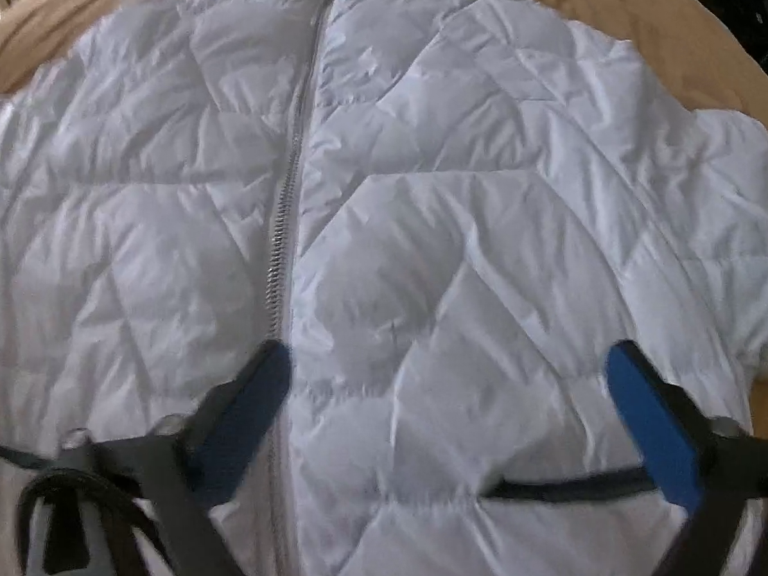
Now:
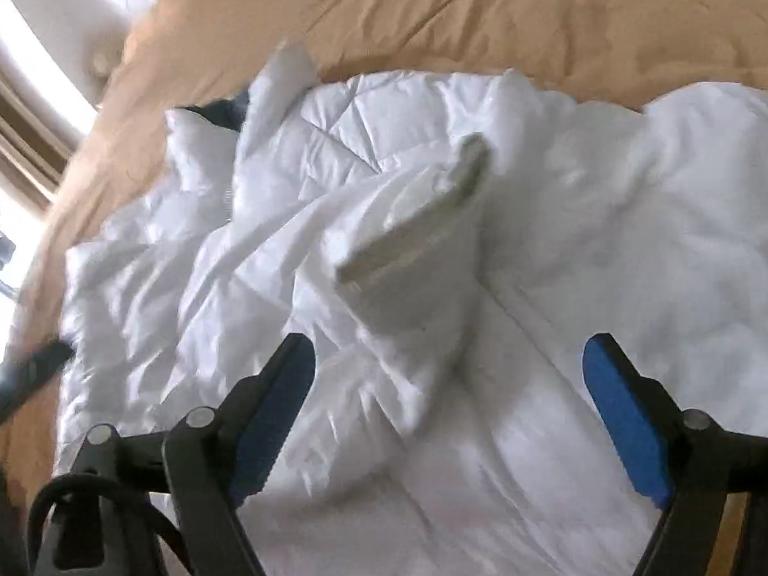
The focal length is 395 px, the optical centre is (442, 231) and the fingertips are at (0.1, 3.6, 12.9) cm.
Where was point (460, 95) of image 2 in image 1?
[591, 37]
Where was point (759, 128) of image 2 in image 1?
out of view
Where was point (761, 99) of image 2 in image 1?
out of view
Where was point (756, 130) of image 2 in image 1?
out of view
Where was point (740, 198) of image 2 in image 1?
[755, 189]
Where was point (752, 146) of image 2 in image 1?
[764, 163]
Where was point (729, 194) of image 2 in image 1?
[749, 184]
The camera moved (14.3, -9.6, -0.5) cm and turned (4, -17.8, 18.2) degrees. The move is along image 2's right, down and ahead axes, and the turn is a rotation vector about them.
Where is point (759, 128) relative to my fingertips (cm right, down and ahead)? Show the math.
Match in image 1: out of view, so can't triangulate
Estimated depth ≈ 17.8 cm
Right of the camera ≈ 19.6 cm
Down from the camera ≈ -6.4 cm
Offset = (right, down, depth) - fingertips = (19.6, -6.4, 17.8) - (0.1, 3.6, 12.9) = (19.5, -10.0, 4.9) cm
Would closing now pinch that exact spot? no
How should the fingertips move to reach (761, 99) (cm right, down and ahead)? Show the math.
Match in image 1: out of view, so can't triangulate
Estimated depth ≈ 18.5 cm
Right of the camera ≈ 21.0 cm
Down from the camera ≈ -8.7 cm
Offset = (right, down, depth) - fingertips = (21.0, -8.7, 18.5) - (0.1, 3.6, 12.9) = (20.9, -12.3, 5.6) cm
Would closing now pinch that exact spot? no
